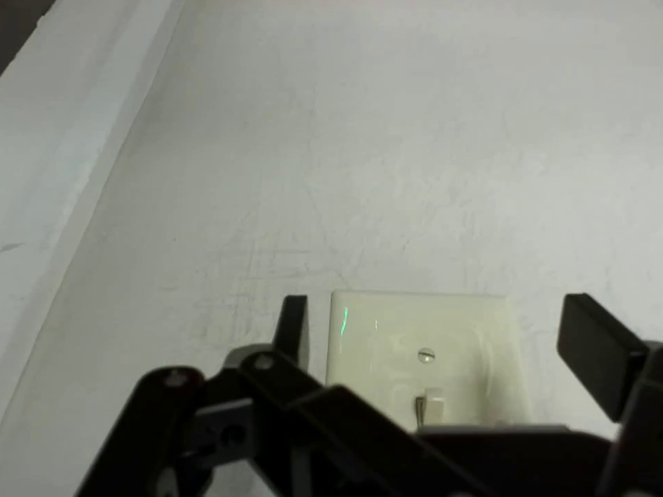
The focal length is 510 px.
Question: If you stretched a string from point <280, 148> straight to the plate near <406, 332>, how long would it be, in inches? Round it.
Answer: 5 in.

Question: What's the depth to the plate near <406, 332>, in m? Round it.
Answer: 0.21 m.

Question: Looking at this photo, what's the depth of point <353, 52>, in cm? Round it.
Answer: 34 cm.

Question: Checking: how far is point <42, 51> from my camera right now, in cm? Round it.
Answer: 32 cm.

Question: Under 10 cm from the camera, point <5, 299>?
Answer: No.

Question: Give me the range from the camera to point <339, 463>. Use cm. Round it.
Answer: 8 cm.

